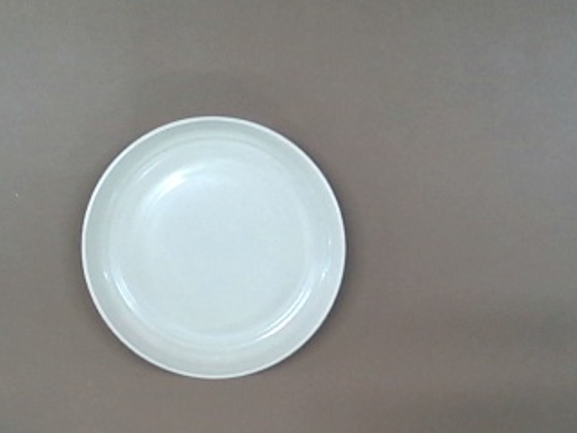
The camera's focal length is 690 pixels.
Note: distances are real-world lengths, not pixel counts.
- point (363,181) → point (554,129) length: 0.153 meters
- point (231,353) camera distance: 0.537 meters
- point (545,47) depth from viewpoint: 0.545 meters
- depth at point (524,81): 0.545 meters
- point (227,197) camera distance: 0.537 meters
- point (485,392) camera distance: 0.558 meters
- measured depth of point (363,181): 0.545 meters
